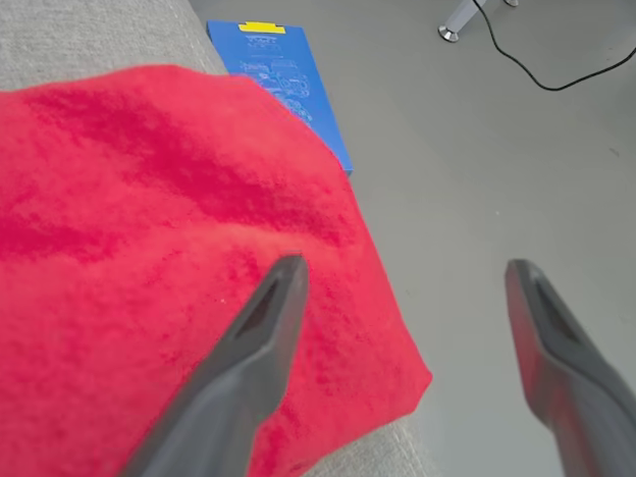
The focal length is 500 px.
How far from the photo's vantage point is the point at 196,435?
0.073 m

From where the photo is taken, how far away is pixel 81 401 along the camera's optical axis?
15.2 centimetres

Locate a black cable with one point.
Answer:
[606, 69]

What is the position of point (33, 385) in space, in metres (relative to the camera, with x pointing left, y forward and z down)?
(0.079, 0.151, 0.041)

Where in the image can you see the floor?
[550,198]

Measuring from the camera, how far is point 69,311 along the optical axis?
6.31 inches

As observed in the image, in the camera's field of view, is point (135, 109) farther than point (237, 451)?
Yes

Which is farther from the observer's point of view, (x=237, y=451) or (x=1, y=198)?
(x=1, y=198)

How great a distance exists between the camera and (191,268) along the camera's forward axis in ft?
0.570

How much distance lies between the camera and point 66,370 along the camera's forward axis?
0.154 metres

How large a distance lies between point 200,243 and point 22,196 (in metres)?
0.056

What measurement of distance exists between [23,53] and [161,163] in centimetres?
8.0

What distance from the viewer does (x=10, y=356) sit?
5.99 inches

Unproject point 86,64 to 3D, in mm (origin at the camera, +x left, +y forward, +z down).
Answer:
(97, 221, -73)

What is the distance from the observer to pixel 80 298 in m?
0.163

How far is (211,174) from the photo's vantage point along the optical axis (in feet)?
0.626
